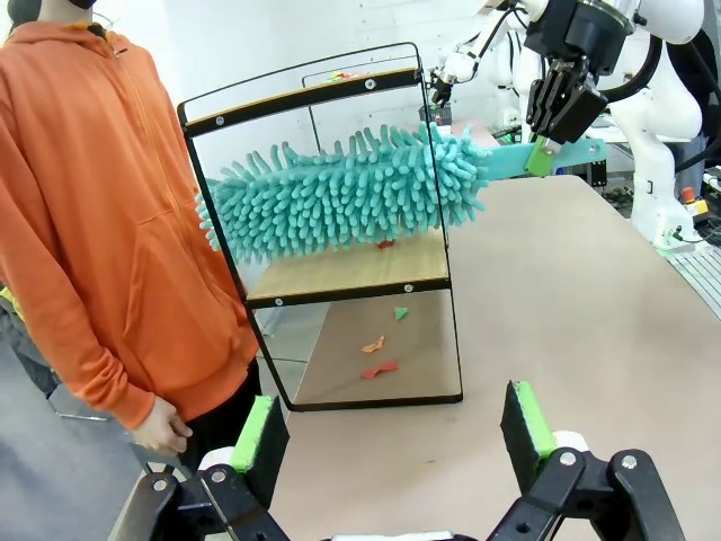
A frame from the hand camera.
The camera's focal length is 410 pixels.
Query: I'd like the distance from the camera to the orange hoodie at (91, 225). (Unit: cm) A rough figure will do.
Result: 48
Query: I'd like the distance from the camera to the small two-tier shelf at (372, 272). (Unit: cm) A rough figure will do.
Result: 39
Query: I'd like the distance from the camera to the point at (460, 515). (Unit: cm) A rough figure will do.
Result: 31
